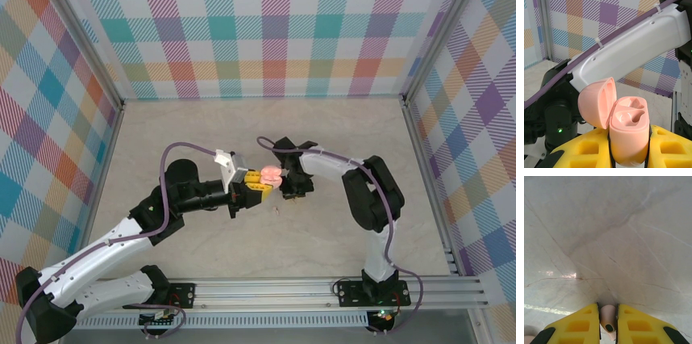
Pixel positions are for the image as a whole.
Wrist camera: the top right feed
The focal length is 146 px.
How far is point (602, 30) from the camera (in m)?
0.710
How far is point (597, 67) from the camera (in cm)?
19.4
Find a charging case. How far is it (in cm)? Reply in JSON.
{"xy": [628, 135], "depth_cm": 6.4}
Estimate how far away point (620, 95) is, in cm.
65.3
